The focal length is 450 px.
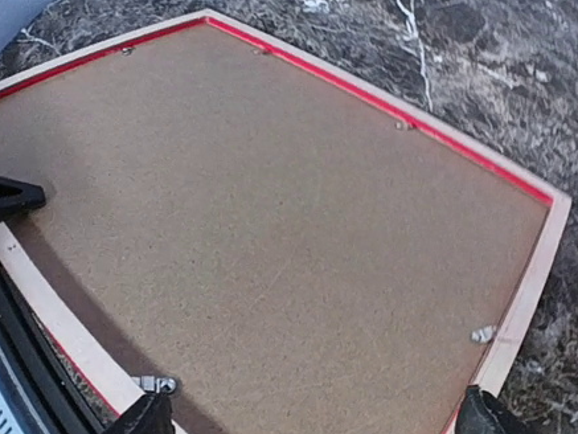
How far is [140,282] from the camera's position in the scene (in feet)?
0.76

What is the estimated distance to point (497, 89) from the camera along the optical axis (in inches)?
15.47

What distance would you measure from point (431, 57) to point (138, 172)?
30.6 cm

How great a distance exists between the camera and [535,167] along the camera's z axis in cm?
36.1

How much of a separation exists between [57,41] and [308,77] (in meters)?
0.40

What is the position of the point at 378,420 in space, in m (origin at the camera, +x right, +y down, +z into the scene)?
(0.041, 0.096, 0.197)

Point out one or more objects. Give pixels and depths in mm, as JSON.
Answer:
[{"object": "brown backing board", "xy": [259, 226], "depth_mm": 272}]

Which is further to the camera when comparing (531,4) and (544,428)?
(531,4)

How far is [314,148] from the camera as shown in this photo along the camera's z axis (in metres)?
0.33

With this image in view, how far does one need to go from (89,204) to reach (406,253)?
19.9 centimetres

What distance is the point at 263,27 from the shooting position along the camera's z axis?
47.8 centimetres

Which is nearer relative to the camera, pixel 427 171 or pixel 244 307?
pixel 244 307

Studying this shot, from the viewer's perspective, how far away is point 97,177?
0.28 m

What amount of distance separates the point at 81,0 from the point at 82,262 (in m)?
0.53

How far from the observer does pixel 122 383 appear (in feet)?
0.61

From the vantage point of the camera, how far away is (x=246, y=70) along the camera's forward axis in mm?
400

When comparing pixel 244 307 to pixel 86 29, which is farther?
pixel 86 29

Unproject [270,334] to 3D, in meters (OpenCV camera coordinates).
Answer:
(-0.010, 0.059, 0.223)
